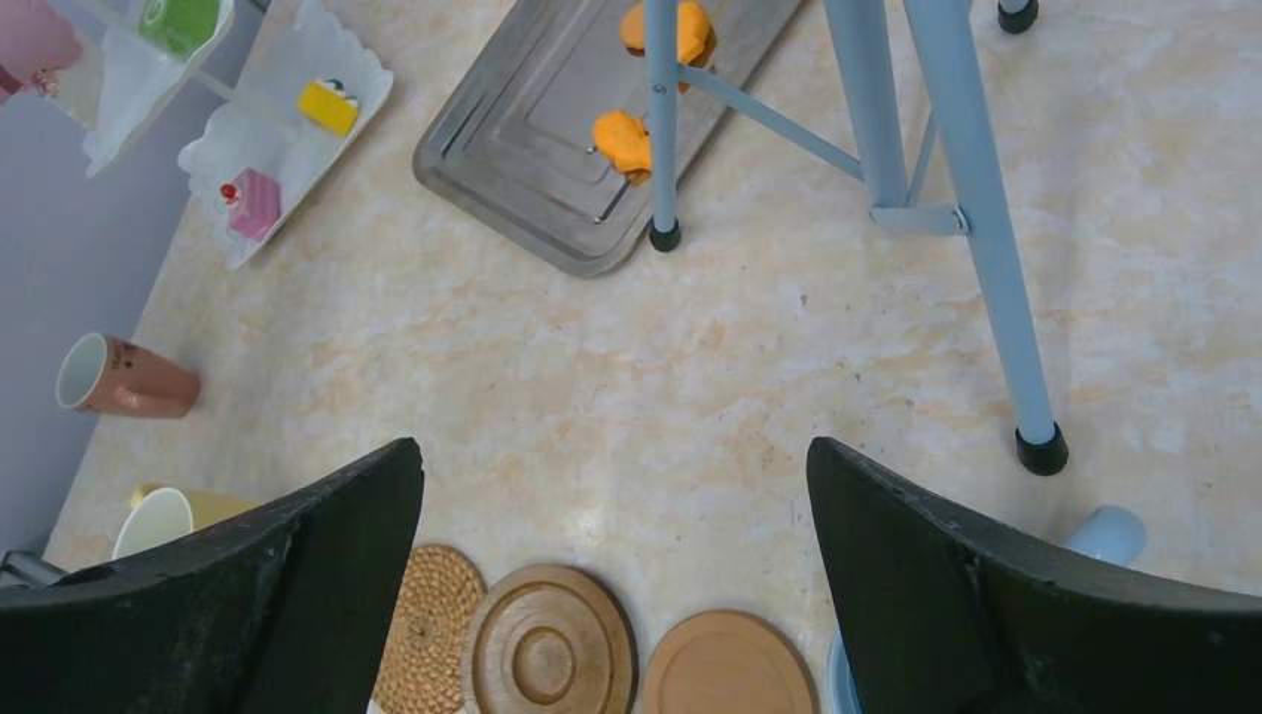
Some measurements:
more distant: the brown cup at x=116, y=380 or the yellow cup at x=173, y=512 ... The brown cup
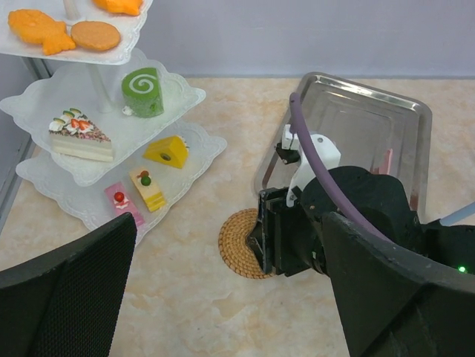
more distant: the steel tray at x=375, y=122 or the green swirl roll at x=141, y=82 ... The steel tray
